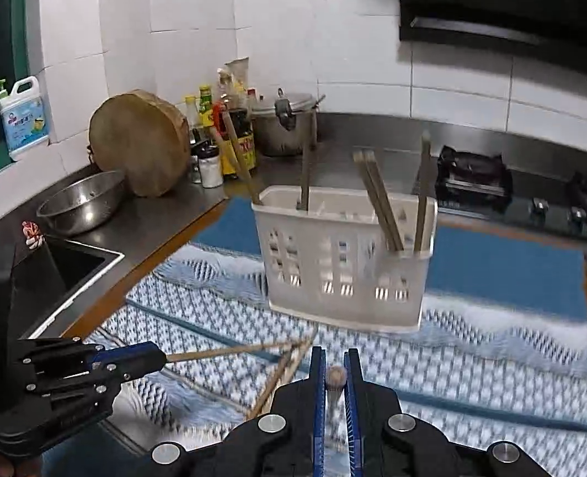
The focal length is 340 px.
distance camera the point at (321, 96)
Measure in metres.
The point at (321, 96) sits about 1.148 m away.
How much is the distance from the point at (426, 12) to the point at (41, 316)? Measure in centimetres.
Roughly 122.7 cm.
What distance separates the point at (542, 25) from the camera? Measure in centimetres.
About 64.8 cm.
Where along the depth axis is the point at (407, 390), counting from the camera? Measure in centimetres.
The camera is 30.3 cm from the point at (407, 390).
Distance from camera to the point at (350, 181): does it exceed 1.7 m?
No
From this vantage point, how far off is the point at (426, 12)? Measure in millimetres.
Depth: 811 mm.
